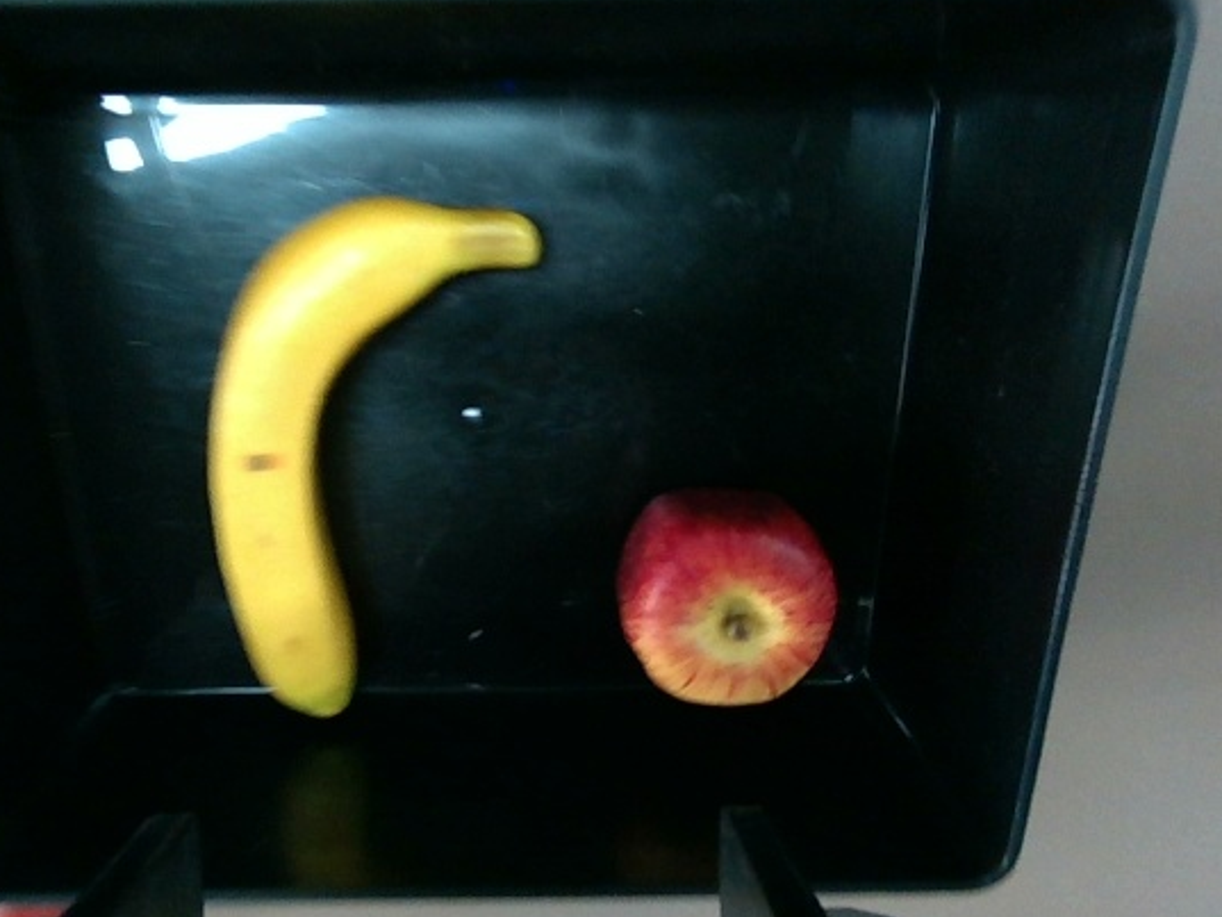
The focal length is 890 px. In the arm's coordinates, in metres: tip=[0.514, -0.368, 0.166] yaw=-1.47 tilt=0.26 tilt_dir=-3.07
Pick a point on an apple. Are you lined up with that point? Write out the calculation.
Apple: pixel (724, 583)
Spot straight below the gripper: (495, 505)
Offset right in the picture ≈ 0.072 m
Offset up in the picture ≈ -0.003 m
Picture right, in the arm's axes = (cos(yaw), sin(yaw)) = (cos(-1.47), sin(-1.47)) = (0.101, -0.995)
Picture up, in the arm's axes = (-sin(yaw), cos(yaw)) = (0.995, 0.101)
Move = offset right × picture right + offset up × picture up = 0.072 × (0.101, -0.995) + (-0.003) × (0.995, 0.101) = (0.004, -0.072) m
Goal = tip + move = (0.514, -0.368) + (0.004, -0.072) = (0.518, -0.440) m
Distance to move = √(0.004² + (-0.072)²) = 0.072 m
Lined up (within 0.02 m)? 0.072 ≥ 0.02, so no
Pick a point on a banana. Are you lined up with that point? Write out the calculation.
Banana: pixel (365, 260)
Spot straight below the gripper: (495, 505)
Offset right in the picture ≈ -0.034 m
Offset up in the picture ≈ 0.092 m
Picture right, in the arm's axes = (cos(yaw), sin(yaw)) = (cos(-1.47), sin(-1.47)) = (0.101, -0.995)
Picture up, in the arm's axes = (-sin(yaw), cos(yaw)) = (0.995, 0.101)
Move = offset right × picture right + offset up × picture up = -0.034 × (0.101, -0.995) + 0.092 × (0.995, 0.101) = (0.088, 0.043) m
Goal = tip + move = (0.514, -0.368) + (0.088, 0.043) = (0.602, -0.325) m
Distance to move = √(0.088² + 0.043²) = 0.098 m
Lined up (within 0.02 m)? 0.098 ≥ 0.02, so no
